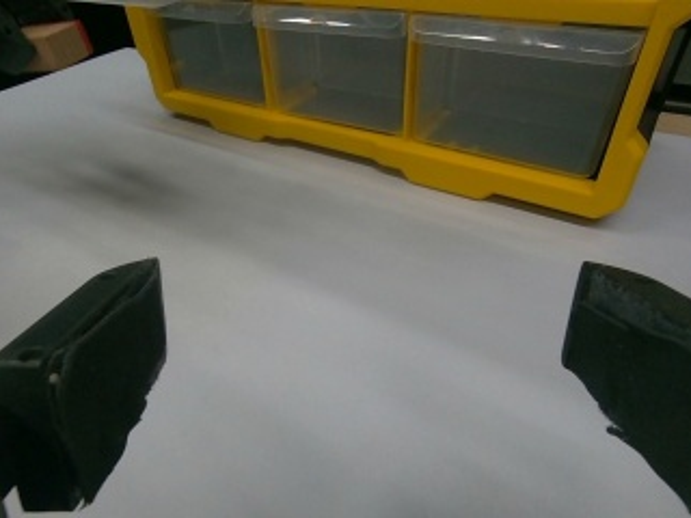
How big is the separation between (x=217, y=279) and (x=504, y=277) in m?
0.155

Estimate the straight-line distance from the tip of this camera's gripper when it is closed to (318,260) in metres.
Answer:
0.158

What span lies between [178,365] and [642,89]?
25.6cm

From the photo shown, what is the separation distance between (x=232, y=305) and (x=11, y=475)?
18.1cm

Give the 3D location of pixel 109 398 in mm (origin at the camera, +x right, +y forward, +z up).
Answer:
(-37, 70, -22)

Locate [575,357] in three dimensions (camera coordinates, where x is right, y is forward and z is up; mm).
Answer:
(43, 91, -19)

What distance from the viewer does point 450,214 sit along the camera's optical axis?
0.982 feet

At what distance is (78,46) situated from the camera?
21.1 centimetres

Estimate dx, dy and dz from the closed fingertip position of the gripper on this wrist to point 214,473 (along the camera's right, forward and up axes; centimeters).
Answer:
(-5.1, 6.0, -7.4)

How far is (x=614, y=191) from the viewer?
0.861 feet

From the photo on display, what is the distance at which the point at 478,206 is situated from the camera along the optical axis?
12.02 inches

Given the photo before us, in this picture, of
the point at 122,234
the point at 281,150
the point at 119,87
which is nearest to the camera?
the point at 122,234

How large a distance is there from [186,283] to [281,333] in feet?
0.224

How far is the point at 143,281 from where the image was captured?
81 mm

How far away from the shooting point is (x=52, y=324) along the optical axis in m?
0.066

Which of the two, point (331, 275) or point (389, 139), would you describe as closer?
point (331, 275)

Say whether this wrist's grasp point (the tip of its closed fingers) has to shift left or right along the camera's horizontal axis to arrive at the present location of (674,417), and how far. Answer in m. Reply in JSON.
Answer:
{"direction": "right", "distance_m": 0.046}

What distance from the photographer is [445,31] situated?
0.263m

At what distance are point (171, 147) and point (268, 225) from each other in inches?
6.14

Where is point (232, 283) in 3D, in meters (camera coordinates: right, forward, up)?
(-0.063, 0.255, -0.014)

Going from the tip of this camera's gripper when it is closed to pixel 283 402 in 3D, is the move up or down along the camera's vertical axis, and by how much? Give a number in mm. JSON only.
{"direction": "down", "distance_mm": 54}

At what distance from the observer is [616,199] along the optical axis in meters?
0.264

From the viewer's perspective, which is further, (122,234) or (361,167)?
(361,167)

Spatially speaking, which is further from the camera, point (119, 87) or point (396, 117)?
point (119, 87)

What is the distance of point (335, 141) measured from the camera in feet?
1.156

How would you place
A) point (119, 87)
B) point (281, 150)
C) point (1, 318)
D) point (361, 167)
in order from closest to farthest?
point (1, 318) → point (361, 167) → point (281, 150) → point (119, 87)
